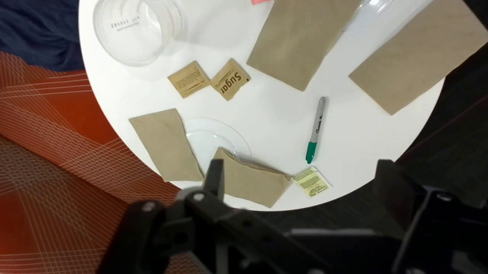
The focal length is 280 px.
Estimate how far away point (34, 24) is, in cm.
71.9
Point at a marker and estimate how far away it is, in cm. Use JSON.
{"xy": [316, 129], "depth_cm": 49.2}
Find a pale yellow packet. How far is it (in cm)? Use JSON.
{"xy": [310, 181], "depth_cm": 56.0}
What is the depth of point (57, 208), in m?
0.959
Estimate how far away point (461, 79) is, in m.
1.138
